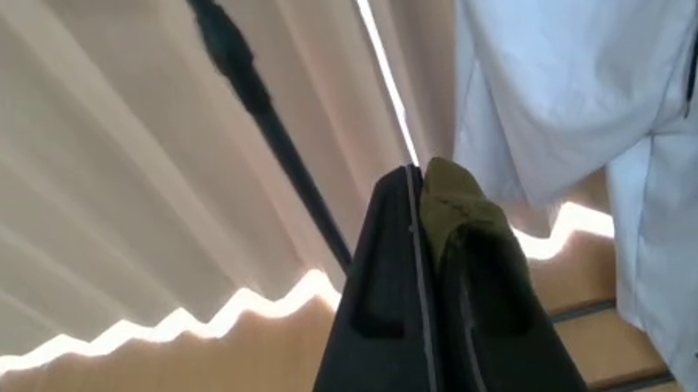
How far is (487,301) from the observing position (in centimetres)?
9.1

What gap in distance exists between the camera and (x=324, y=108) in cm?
85.3

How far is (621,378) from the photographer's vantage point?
894mm

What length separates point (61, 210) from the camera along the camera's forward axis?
99.0cm

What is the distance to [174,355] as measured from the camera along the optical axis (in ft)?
4.279

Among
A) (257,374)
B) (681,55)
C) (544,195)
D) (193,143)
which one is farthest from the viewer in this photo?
(257,374)

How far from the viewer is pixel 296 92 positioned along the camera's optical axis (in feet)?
2.679

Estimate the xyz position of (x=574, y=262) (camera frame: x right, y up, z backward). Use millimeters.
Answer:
(486, -142, -1073)

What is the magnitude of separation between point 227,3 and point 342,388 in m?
0.709

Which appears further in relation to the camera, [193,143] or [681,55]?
[193,143]

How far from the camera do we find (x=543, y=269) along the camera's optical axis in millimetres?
1095

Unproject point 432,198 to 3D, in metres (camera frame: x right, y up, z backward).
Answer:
(0.018, 0.000, -0.111)

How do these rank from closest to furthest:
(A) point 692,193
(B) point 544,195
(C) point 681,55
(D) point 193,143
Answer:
(C) point 681,55 < (A) point 692,193 < (B) point 544,195 < (D) point 193,143

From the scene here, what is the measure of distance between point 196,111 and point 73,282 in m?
0.589

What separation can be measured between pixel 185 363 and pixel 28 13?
866 mm

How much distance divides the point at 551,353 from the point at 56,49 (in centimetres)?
83.6

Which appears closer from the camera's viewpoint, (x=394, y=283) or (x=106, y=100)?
(x=394, y=283)

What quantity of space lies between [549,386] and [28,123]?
94.9cm

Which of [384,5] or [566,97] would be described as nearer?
[566,97]

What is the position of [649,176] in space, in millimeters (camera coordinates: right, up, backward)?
(341, 23, -560)

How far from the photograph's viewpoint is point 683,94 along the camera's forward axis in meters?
0.401

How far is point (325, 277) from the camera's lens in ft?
4.084

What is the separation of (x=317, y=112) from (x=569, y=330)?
648mm
